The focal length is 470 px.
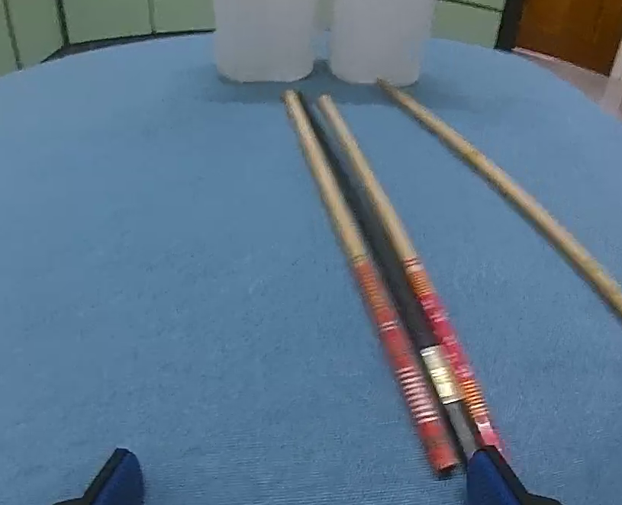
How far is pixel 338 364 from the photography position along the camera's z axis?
0.141m

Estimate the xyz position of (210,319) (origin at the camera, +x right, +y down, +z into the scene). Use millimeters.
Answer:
(-33, 22, 151)

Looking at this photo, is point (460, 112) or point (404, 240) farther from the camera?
point (460, 112)

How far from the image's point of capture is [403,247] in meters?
0.175

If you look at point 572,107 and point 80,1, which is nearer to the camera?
point 572,107

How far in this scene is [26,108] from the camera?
282mm

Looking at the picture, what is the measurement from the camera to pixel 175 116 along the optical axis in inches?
10.23

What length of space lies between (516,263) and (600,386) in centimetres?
6.2

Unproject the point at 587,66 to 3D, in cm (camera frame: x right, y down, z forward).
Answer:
(172.6, -124.3, 243.6)

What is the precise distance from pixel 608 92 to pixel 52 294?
2810 millimetres

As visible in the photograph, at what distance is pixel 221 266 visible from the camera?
169 mm

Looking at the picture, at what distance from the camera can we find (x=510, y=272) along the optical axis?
178mm

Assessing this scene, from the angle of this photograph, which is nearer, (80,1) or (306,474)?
(306,474)

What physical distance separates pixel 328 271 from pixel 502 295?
2.64 inches

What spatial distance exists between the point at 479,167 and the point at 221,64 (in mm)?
178

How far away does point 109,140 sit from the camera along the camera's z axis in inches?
9.41

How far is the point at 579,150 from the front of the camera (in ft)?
0.912

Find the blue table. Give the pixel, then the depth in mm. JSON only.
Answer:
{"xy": [37, 301], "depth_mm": 152}
